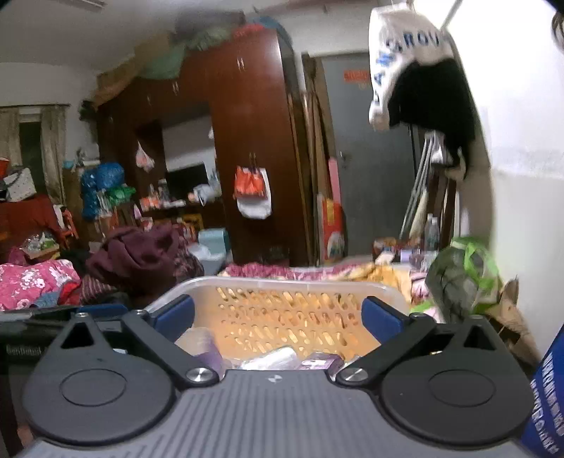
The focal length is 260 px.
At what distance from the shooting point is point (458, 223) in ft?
3.844

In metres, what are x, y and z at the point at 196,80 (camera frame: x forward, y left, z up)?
(2.241, 0.845, 1.571)

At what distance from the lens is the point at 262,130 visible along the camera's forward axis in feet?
7.295

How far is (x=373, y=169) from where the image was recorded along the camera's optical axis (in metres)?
2.339

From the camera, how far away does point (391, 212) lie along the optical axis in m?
2.380

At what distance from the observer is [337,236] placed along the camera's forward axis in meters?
2.477

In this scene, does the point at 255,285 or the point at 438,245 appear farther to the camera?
the point at 438,245

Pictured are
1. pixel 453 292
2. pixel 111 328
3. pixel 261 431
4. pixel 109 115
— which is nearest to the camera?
pixel 261 431

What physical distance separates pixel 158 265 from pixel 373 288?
834mm

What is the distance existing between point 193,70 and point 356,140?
180.3 cm

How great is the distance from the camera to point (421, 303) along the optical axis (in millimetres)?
681

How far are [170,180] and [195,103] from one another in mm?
1065

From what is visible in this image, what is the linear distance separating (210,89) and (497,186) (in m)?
2.465

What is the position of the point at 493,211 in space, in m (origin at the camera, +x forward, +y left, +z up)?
(0.769, -0.832, 0.091)

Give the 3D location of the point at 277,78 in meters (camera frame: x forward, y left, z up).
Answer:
(2.039, 0.018, 1.392)

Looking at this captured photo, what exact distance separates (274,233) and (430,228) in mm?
1480

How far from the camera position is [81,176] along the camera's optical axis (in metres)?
2.636

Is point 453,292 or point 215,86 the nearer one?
point 453,292

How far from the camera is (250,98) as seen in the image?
215.9 centimetres

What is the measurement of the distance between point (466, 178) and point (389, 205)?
137.6 centimetres

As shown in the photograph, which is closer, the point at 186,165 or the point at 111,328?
the point at 111,328

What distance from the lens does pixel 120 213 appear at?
104.50 inches

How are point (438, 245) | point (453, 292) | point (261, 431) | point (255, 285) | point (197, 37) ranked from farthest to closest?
point (197, 37) > point (438, 245) > point (453, 292) > point (255, 285) > point (261, 431)
